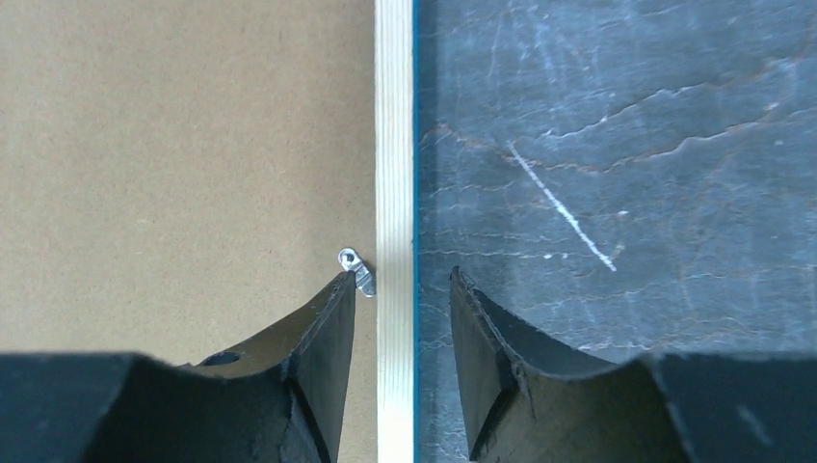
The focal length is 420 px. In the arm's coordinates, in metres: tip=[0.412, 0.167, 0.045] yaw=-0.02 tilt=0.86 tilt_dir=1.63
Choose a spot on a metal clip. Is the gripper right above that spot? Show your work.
Metal clip: pixel (350, 260)
Where the gripper would land: (408, 271)
Offset right in the picture ≈ -0.026 m
Offset up in the picture ≈ 0.003 m
Picture right, in the arm's axes = (cos(yaw), sin(yaw)) = (cos(-0.02), sin(-0.02)) = (1.000, -0.020)
Picture up, in the arm's axes = (-sin(yaw), cos(yaw)) = (0.020, 1.000)
Move = offset right * picture right + offset up * picture up = -0.026 * (1.000, -0.020) + 0.003 * (0.020, 1.000) = (-0.026, 0.004) m
Goal = tip + move = (0.412, 0.167) + (-0.026, 0.004) = (0.386, 0.171) m
Distance to move = sqrt((-0.026)^2 + 0.004^2) = 0.026 m
Lined up (within 0.02 m)? 0.026 >= 0.02, so no
